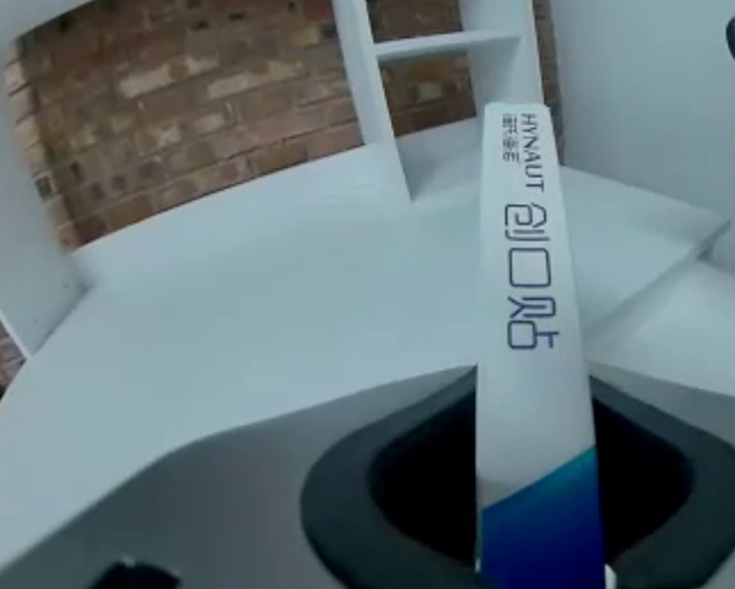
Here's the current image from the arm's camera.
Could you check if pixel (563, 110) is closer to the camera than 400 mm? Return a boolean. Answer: False
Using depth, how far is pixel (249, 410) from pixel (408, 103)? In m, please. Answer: That's roughly 0.692 m.
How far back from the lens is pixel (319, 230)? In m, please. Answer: Somewhere near 0.577 m.
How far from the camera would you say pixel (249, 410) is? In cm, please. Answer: Roughly 32.1 cm.
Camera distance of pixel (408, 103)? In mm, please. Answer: 722 mm or so.
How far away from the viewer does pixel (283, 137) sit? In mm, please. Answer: I'd say 720 mm.
